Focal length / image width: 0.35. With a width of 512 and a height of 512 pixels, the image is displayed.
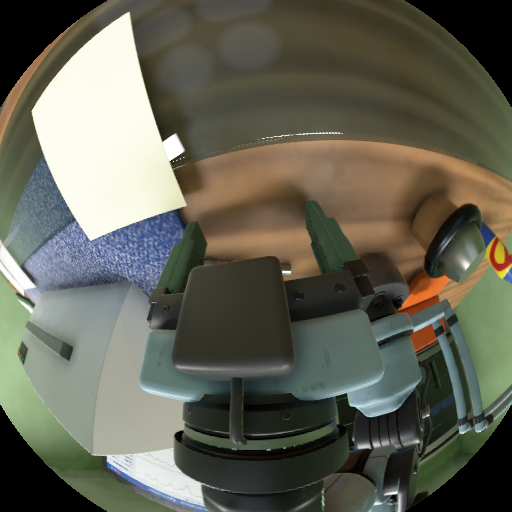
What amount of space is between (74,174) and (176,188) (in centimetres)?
11.3

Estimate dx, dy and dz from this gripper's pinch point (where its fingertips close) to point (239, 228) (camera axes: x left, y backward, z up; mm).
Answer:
(13, -18, -2)

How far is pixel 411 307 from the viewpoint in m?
0.289

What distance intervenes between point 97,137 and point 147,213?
82mm

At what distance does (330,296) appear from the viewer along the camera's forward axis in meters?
0.065

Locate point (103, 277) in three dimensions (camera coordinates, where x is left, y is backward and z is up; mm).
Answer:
(245, -211, -34)

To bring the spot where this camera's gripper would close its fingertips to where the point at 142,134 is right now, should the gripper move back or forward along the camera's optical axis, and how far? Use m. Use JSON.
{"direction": "back", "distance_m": 0.071}

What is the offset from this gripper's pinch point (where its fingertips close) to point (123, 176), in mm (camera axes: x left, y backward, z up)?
(101, 52, 34)

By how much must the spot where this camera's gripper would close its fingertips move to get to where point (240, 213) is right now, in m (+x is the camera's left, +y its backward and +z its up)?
(0.011, -0.006, 0.010)

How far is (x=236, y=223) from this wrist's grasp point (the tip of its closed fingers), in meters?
0.021

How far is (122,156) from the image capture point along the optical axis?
9.2cm

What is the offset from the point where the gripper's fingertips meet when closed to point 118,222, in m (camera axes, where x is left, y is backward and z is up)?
(0.127, 0.024, 0.003)

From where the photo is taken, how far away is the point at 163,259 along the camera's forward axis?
18.8 centimetres

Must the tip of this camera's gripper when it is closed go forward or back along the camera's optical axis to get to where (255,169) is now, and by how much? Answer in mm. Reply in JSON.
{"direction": "back", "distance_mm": 23}

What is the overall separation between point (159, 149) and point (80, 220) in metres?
0.131

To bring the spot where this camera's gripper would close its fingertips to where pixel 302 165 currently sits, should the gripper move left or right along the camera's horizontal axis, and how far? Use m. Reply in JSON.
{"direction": "right", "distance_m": 0.041}

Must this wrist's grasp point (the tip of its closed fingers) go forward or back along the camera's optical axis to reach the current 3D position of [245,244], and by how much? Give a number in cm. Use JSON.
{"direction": "forward", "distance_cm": 3.2}

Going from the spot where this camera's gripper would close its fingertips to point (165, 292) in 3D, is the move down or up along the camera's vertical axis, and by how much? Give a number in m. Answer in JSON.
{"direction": "down", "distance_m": 0.050}

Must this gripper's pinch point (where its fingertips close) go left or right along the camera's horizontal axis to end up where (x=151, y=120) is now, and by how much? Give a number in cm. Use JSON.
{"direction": "left", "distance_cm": 6.6}

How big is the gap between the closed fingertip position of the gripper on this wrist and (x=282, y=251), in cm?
5.7
